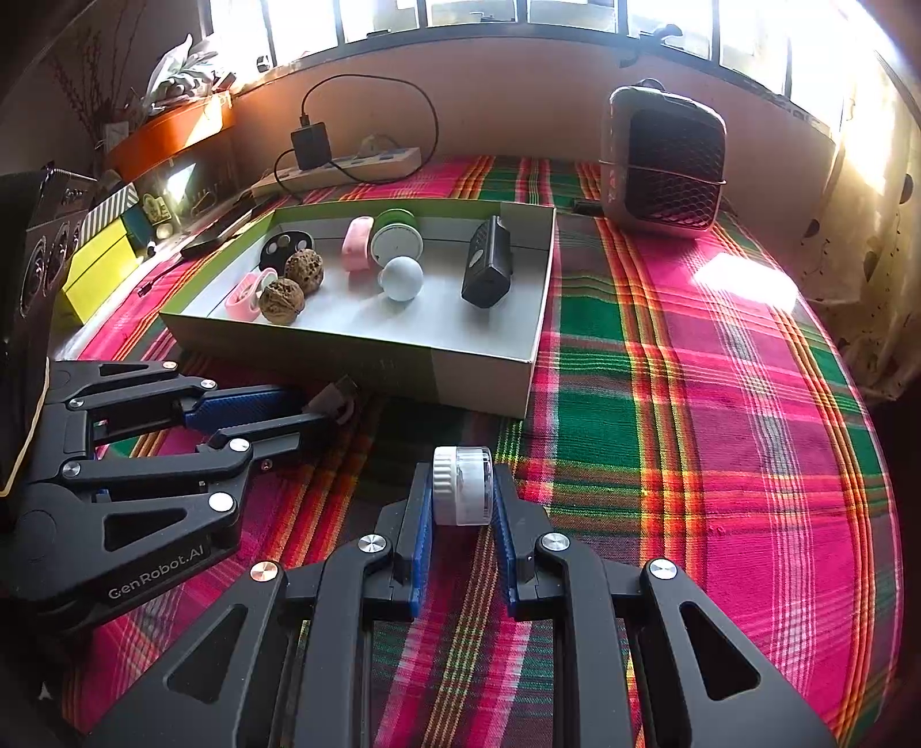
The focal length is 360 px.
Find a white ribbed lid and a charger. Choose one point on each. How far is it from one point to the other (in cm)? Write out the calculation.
White ribbed lid: pixel (463, 487), depth ~ 10.4 cm
Charger: pixel (310, 147), depth ~ 37.9 cm
Offset across the image ~ 41.7 cm
Depth offset = 37.9 - 10.4 = 27.5 cm
Distance = sqrt(offset across the image**2 + depth offset**2) = sqrt(41.7**2 + 27.5**2) = 50.0 cm
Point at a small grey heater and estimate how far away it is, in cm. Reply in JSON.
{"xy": [662, 161], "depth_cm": 20.1}
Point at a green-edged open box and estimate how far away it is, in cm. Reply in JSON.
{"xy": [345, 360], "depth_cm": 15.0}
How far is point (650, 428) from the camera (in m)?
0.141
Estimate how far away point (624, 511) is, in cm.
11.9
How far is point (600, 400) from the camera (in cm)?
15.3
